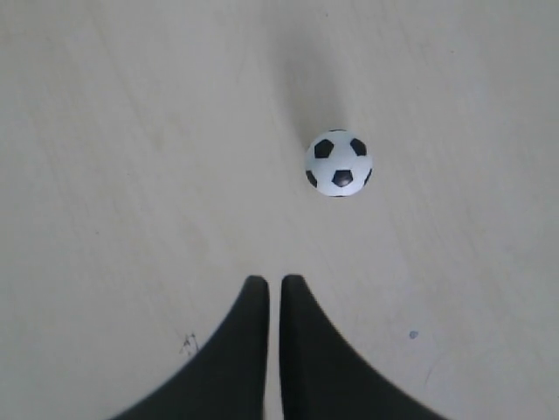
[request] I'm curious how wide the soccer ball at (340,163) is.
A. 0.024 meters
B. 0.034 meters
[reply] B
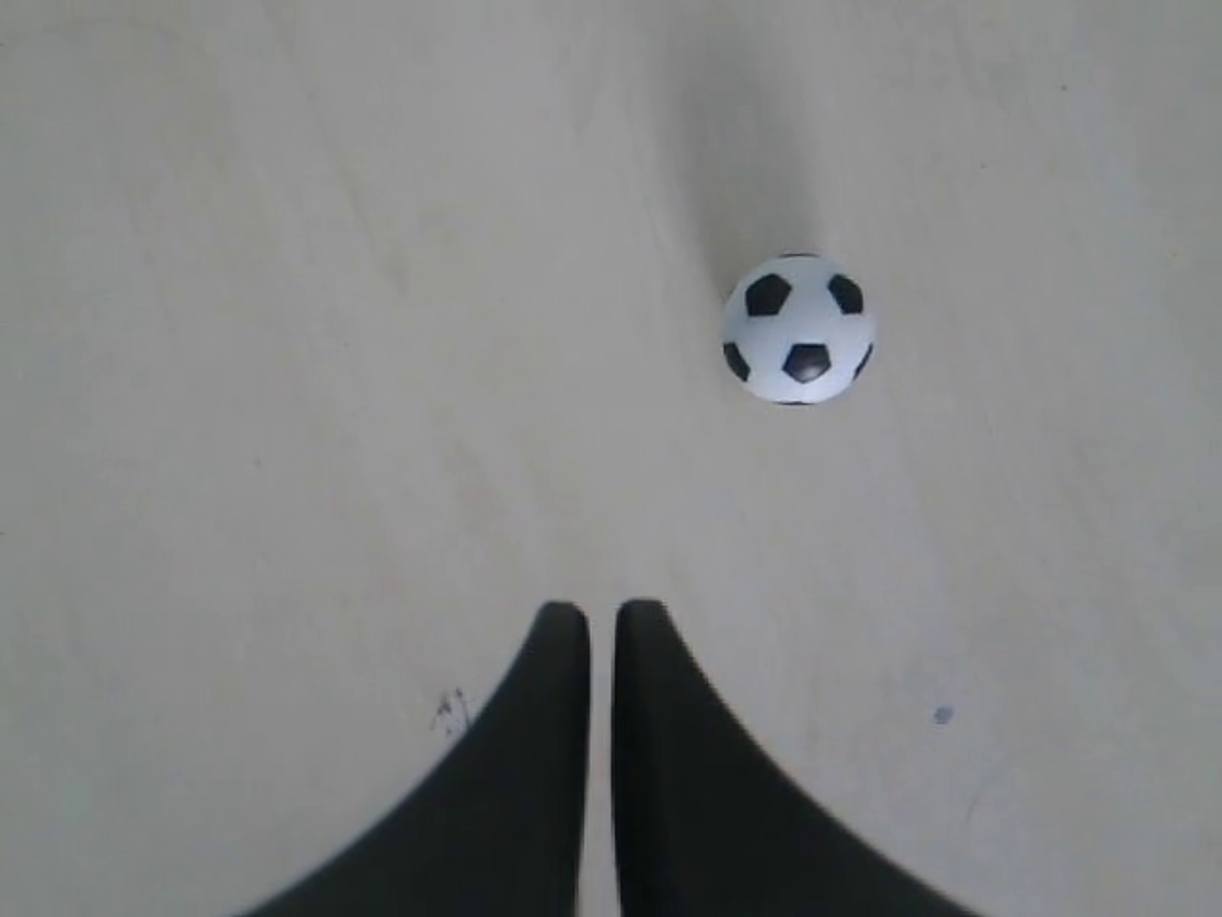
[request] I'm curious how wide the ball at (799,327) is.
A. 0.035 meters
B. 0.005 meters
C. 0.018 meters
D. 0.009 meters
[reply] A
